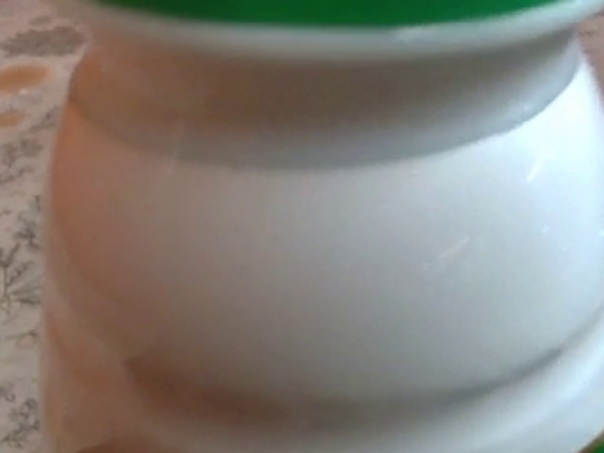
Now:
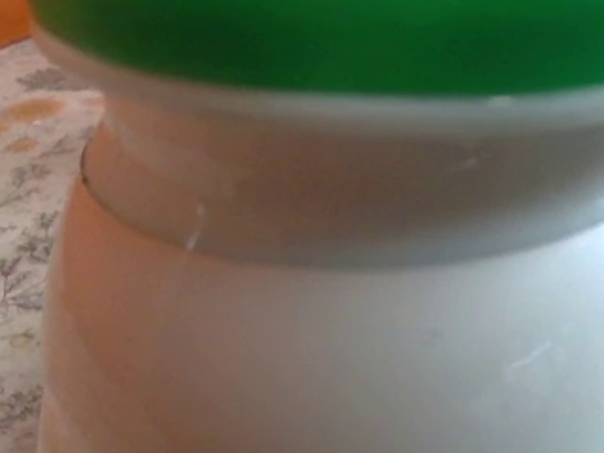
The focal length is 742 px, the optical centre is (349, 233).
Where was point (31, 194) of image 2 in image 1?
[23, 174]
